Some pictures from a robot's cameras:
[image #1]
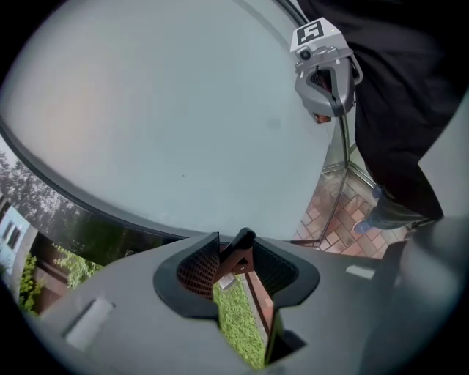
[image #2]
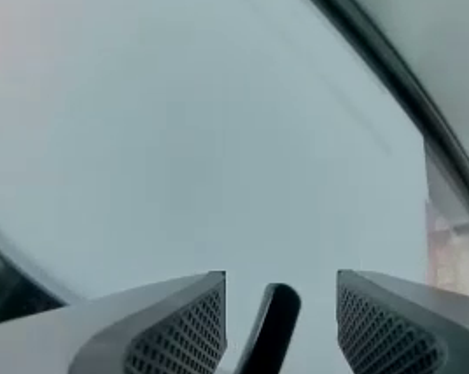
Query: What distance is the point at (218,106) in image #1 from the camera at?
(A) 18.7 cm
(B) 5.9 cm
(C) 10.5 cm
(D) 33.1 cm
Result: D
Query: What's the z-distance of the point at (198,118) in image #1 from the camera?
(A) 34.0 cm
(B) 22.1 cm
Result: A
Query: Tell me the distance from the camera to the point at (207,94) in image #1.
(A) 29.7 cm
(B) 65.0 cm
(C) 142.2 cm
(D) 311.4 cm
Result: A
